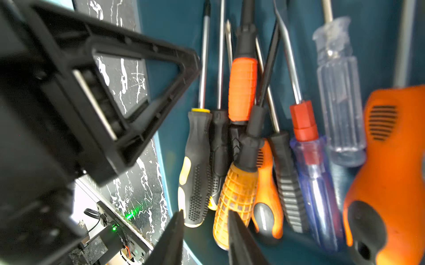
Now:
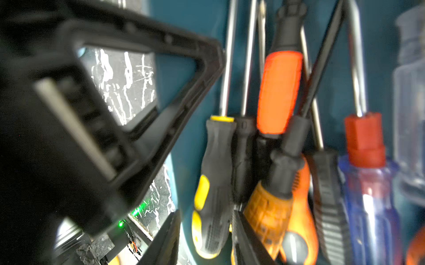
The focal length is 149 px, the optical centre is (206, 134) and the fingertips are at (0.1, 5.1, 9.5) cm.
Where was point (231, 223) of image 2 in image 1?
[210, 197]
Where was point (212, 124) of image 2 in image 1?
[192, 114]
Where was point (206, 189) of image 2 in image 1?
[188, 168]
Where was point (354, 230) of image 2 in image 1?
[304, 195]
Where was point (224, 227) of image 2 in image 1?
[204, 200]
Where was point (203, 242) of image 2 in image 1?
[186, 212]
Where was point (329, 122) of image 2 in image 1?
[282, 112]
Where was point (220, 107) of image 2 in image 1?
[198, 101]
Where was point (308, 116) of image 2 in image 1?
[262, 106]
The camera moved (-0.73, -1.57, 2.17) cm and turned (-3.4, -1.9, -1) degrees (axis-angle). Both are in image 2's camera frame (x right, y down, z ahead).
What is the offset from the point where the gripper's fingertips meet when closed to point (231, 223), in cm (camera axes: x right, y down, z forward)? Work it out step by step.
In image 1: (210, 197)
Lens distortion: small
Without the rotation = (210, 197) rotated by (3.4, 1.9, 1) degrees = (214, 187)
Disparity in y = 187 − 223 = -36 px
Pixels from centre = 187 − 134 = 53 px
Depth = (focal length × move down − pixels from centre × move ahead) ÷ disparity = (149 × (-1.57) − 53 × 2.17) ÷ (-36) = (-233.93 − 115.01) ÷ (-36) = -348.94 ÷ (-36) = 9.7 cm
Right of the camera ≈ 1.6 cm
Down from the camera ≈ 5.4 cm
From the fingertips = (right, down, depth) − fingertips = (1.6, 5.4, 9.7) − (0.1, 5.1, 9.5) = (1.5, 0.3, 0.2) cm
Would the fingertips close on that exact spot? yes
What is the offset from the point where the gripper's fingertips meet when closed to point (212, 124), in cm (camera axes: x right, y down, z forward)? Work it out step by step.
In image 1: (192, 114)
Lens distortion: small
Without the rotation = (192, 114) rotated by (3.4, 1.9, 1) degrees = (197, 105)
Disparity in y = 105 − 124 = -19 px
Pixels from centre = 105 − 134 = -29 px
Depth = (focal length × move down − pixels from centre × move ahead) ÷ disparity = (149 × (-1.57) − (-29) × 2.17) ÷ (-19) = (-233.93 − (-62.93)) ÷ (-19) = -171 ÷ (-19) = 9.0 cm
Right of the camera = (x − centre x) × depth ÷ focal length = (212 − 206) × 9.0 ÷ 149 = 0.4 cm
Down from the camera = (y − centre y) × depth ÷ focal length = (124 − 134) × 9.0 ÷ 149 = -0.6 cm
From the fingertips = (right, down, depth) − fingertips = (0.4, -0.6, 9.0) − (0.1, 5.1, 9.5) = (0.3, -5.7, -0.5) cm
Would the fingertips close on that exact spot? no
